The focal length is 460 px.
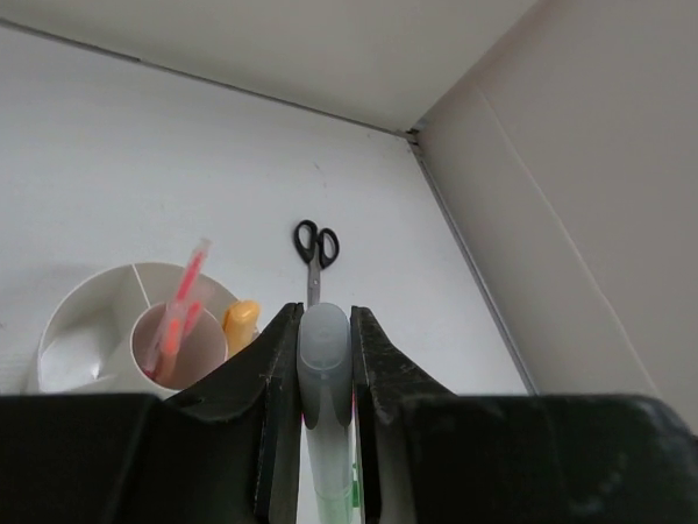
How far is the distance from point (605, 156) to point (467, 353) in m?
0.362

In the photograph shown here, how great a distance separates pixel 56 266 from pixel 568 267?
68.8cm

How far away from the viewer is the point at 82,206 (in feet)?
1.367

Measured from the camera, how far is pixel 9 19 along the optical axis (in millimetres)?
484

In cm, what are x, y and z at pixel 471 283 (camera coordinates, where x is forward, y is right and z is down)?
(75.7, 20.4, 3.6)

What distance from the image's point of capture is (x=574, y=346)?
0.717m

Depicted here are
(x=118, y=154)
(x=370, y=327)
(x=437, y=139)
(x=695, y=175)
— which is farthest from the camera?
(x=437, y=139)

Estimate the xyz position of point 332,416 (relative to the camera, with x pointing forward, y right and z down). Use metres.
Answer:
(0.118, -0.004, 0.040)

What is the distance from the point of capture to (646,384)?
0.645 meters

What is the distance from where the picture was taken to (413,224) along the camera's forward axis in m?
0.742

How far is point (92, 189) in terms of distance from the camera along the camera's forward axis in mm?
432

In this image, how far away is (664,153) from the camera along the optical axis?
24.57 inches

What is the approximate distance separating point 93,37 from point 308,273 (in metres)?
0.375

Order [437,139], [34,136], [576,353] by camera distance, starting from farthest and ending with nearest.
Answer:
[437,139] → [576,353] → [34,136]

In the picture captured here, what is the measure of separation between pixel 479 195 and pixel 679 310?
1.184 ft

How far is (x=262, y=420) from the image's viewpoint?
67 mm

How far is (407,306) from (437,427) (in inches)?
23.61

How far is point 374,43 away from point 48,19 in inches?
16.25

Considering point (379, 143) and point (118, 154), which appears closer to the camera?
point (118, 154)

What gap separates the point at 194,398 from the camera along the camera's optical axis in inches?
2.94

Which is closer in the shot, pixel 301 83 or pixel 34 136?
pixel 34 136

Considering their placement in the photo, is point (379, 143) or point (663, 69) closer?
point (663, 69)

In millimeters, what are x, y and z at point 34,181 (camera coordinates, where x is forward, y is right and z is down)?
(402, -281, -72)
